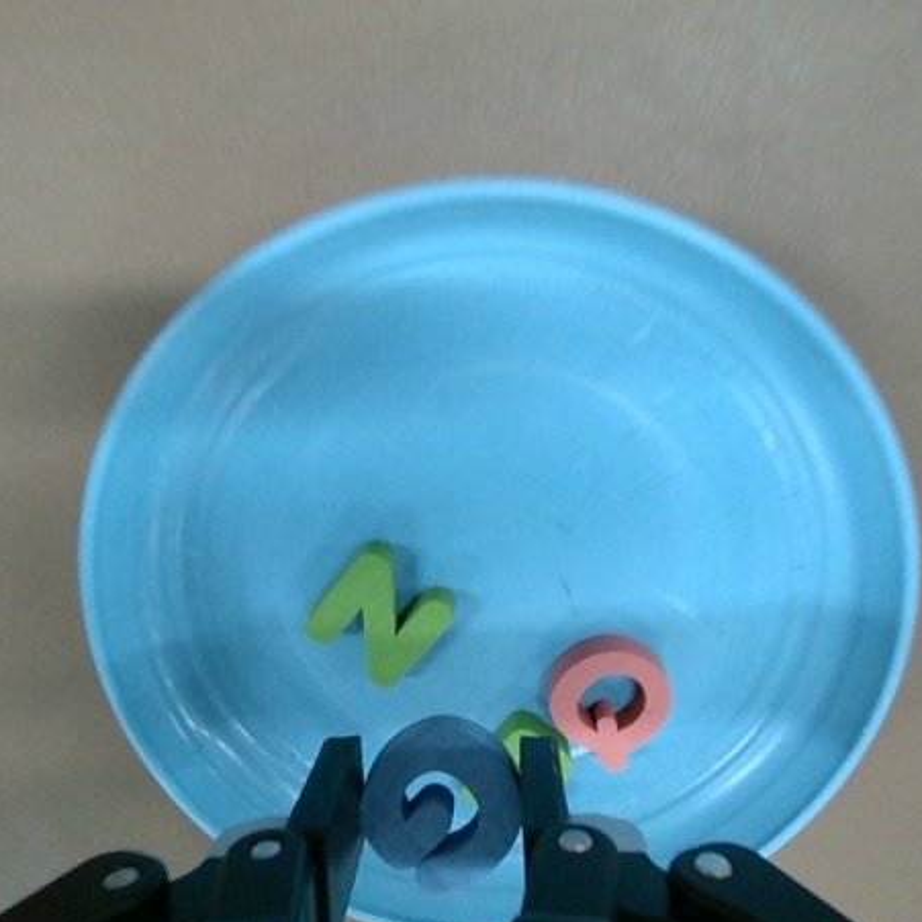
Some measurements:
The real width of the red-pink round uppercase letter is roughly 34 mm.
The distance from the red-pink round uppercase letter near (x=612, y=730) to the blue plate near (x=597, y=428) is 83 mm.
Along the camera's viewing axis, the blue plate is 194 mm out.
